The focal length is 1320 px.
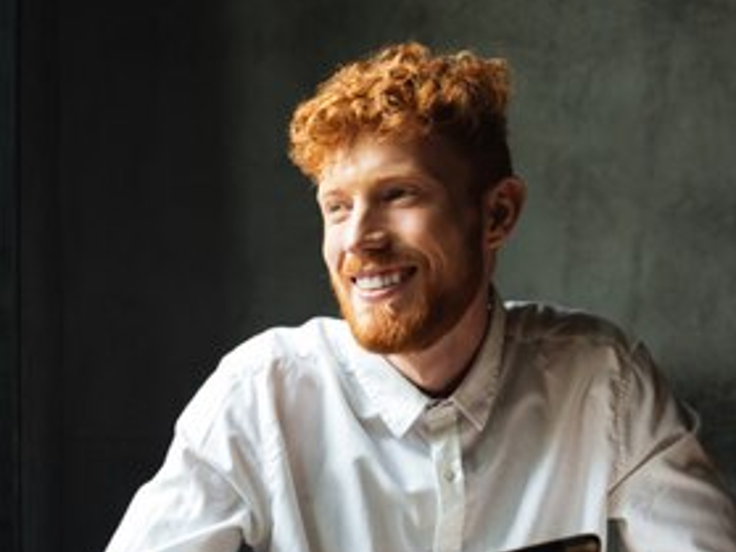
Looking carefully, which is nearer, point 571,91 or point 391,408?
point 391,408

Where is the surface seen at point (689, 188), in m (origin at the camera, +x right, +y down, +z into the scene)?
(0.71, -0.19, 3.01)

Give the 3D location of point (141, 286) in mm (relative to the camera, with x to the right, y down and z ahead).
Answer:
(-511, 23, 2956)

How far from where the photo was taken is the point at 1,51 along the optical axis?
2.16 m

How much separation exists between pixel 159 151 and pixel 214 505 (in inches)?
56.9

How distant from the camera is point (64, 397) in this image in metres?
2.91

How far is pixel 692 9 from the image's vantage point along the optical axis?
3.04m

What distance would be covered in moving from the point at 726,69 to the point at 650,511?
1.59 metres

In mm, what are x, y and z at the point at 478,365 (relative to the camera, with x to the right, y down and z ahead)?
(148, 121, 1794)

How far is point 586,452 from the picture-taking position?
5.82 feet

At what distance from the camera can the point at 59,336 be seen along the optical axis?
2.90m

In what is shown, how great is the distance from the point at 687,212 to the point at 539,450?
1.36 metres

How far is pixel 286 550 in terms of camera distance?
1.73 m

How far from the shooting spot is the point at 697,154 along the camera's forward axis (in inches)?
119

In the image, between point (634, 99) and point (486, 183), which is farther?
point (634, 99)

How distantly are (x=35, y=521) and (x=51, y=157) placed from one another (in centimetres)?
81

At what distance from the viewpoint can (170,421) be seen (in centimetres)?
293

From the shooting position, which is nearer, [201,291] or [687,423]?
[687,423]

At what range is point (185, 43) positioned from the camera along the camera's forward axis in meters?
3.02

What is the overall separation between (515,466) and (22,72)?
3.85 ft

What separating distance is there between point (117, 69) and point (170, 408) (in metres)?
0.78
